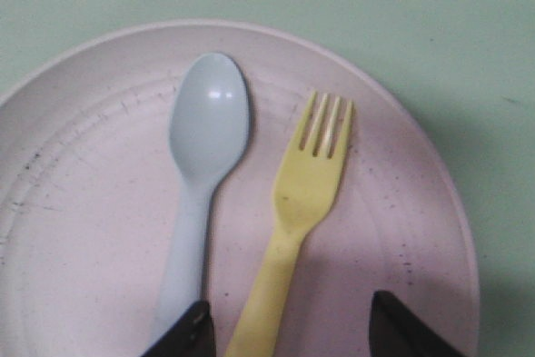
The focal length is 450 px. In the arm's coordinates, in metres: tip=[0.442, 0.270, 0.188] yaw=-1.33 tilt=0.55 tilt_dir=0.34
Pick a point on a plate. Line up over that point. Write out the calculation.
Plate: pixel (89, 176)
Where the gripper would land: (308, 317)
Offset right in the image ≈ -0.089 m
Offset up in the image ≈ 0.059 m
Image right, in the arm's axes = (cos(yaw), sin(yaw)) = (cos(-1.33), sin(-1.33)) = (0.238, -0.971)
Image up, in the arm's axes = (-sin(yaw), cos(yaw)) = (0.971, 0.238)
Move = offset right × image right + offset up × image up = -0.089 × (0.238, -0.971) + 0.059 × (0.971, 0.238) = (0.036, 0.100) m
Goal = tip + move = (0.442, 0.270) + (0.036, 0.100) = (0.478, 0.370) m
Length of the move = √(0.036² + 0.100²) = 0.106 m
Already lined up (within 0.02 m)? 0.106 ≥ 0.02, so no
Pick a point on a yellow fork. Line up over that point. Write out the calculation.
Yellow fork: pixel (312, 165)
Where the gripper would land: (308, 317)
Offset right in the image ≈ 0.004 m
Offset up in the image ≈ 0.061 m
Image right, in the arm's axes = (cos(yaw), sin(yaw)) = (cos(-1.33), sin(-1.33)) = (0.238, -0.971)
Image up, in the arm's axes = (-sin(yaw), cos(yaw)) = (0.971, 0.238)
Move = offset right × image right + offset up × image up = 0.004 × (0.238, -0.971) + 0.061 × (0.971, 0.238) = (0.060, 0.011) m
Goal = tip + move = (0.442, 0.270) + (0.060, 0.011) = (0.502, 0.281) m
Length of the move = √(0.060² + 0.011²) = 0.061 m
Already lined up (within 0.02 m)? 0.061 ≥ 0.02, so no
